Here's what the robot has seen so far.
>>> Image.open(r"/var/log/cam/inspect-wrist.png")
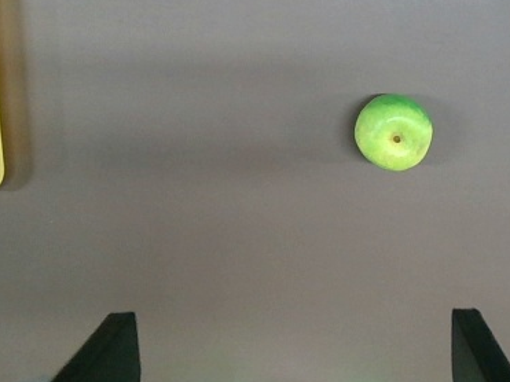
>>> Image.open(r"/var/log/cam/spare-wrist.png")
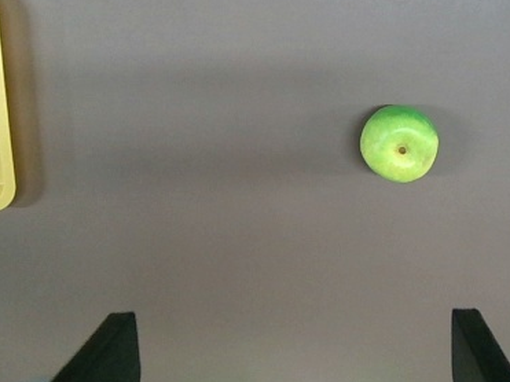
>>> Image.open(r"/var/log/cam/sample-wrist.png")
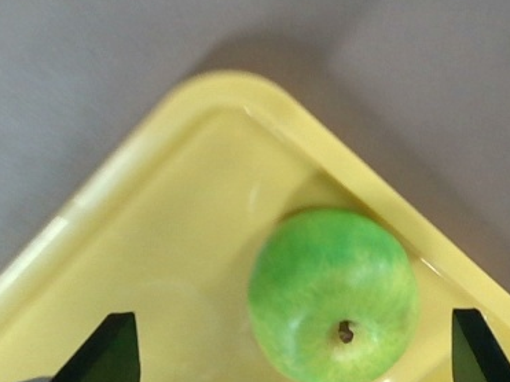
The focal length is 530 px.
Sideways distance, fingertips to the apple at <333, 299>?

13 mm right

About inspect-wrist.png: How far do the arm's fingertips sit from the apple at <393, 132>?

402 mm

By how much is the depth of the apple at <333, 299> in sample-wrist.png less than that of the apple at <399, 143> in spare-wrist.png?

326 mm

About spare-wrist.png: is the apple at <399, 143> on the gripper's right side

yes

